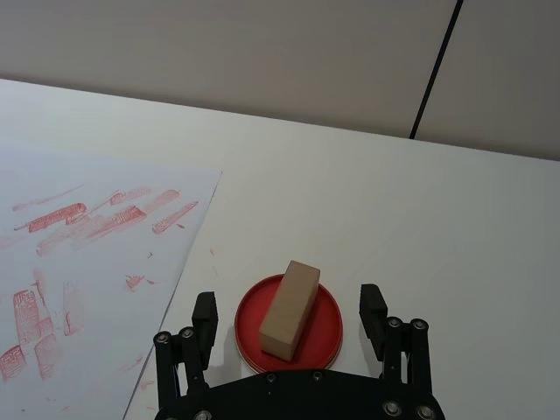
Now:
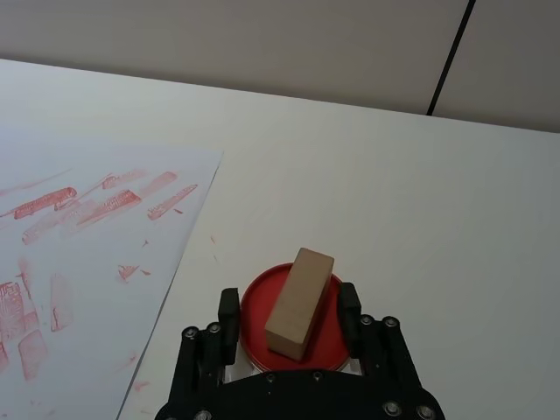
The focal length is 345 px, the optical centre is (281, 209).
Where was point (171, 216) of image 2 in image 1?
[173, 230]
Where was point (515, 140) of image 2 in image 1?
[490, 162]
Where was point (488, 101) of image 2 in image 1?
[466, 125]
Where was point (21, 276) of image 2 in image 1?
[36, 284]
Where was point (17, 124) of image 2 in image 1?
[31, 144]
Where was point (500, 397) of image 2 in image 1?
[469, 395]
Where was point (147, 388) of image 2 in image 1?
[152, 386]
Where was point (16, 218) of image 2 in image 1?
[30, 231]
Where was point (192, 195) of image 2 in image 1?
[193, 211]
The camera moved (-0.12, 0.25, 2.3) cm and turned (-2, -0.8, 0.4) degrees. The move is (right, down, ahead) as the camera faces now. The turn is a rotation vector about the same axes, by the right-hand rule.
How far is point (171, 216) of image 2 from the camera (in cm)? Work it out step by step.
In image 1: (173, 230)
Lens distortion: small
Corrected for the turn = (173, 230) rotated by (2, 0.8, -0.4) degrees = (179, 219)
Disparity in x = 179 - 171 = 8 px, too small to triangulate
Estimated depth ≈ 23.9 cm
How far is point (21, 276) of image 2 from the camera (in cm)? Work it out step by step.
In image 1: (36, 284)
Lens distortion: small
Corrected for the turn = (36, 284) rotated by (2, 0.8, -0.4) degrees = (45, 272)
Disparity in x = 45 - 21 = 24 px
Pixels from centre = 45 - 281 = -236 px
Depth = (focal length * move right - pixels from centre * move ahead) / disparity = (345 * (-0.12) - (-236) * 2.3) / 24 = (-41.4 - (-542.8)) / 24 = 501.4 / 24 = 20.9 cm
